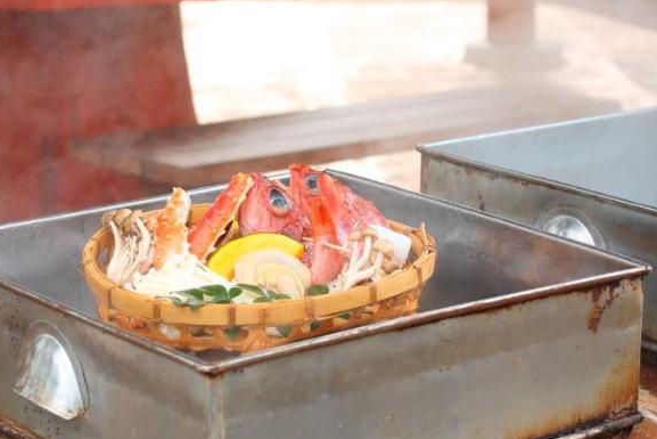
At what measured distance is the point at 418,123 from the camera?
447cm

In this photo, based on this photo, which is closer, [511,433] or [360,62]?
[511,433]

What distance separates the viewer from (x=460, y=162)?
245 centimetres

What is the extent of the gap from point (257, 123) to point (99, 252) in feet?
8.20

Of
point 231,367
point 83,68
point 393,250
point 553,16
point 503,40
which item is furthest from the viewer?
point 553,16

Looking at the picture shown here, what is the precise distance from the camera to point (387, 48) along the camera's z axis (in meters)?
8.59

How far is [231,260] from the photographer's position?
1.94 m

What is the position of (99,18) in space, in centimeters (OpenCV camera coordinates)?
(-61, -54, 445)

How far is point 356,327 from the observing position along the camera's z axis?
1741mm

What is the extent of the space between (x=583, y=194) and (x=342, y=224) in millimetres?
444

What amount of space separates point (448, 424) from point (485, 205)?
0.66 meters

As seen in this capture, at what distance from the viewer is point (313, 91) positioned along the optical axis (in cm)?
749

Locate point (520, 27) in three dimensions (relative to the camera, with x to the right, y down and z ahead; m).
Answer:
(0.91, -0.91, 7.96)

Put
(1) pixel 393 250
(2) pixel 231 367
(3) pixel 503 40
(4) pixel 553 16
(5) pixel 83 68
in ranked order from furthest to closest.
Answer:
(4) pixel 553 16 > (3) pixel 503 40 > (5) pixel 83 68 > (1) pixel 393 250 > (2) pixel 231 367

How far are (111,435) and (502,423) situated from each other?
0.43 m

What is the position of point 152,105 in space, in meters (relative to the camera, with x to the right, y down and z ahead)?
(-0.48, -0.31, 4.54)

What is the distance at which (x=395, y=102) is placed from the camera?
4.79 m

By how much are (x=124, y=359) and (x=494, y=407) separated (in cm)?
42

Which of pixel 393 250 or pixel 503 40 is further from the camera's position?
pixel 503 40

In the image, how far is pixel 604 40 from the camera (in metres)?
8.87

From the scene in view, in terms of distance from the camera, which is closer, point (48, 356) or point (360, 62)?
point (48, 356)

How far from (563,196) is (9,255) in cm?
75

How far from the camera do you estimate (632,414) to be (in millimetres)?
1988
